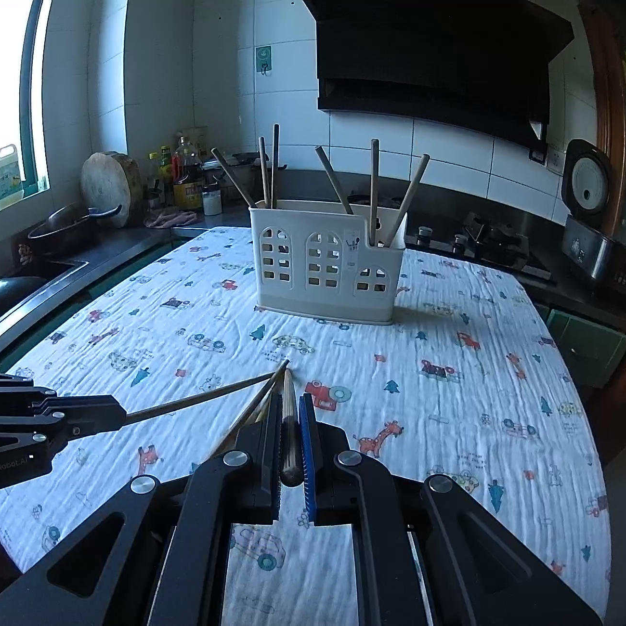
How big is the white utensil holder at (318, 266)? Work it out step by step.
Actual span ≈ 18.6 cm
Opposite edges: (254, 255), (400, 266)
Span in pixels = √((400 − 254)² + (266 − 255)²) = 146 px
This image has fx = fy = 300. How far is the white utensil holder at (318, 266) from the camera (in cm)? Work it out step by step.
Distance = focal length × actual span ÷ span in pixels = 300 × 18.6 ÷ 146 = 38.2 cm
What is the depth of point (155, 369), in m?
0.318
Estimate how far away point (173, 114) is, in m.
0.981
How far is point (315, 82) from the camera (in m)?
0.872
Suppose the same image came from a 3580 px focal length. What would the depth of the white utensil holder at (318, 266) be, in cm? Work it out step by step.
Distance = focal length × actual span ÷ span in pixels = 3580 × 18.6 ÷ 146 = 456.1 cm
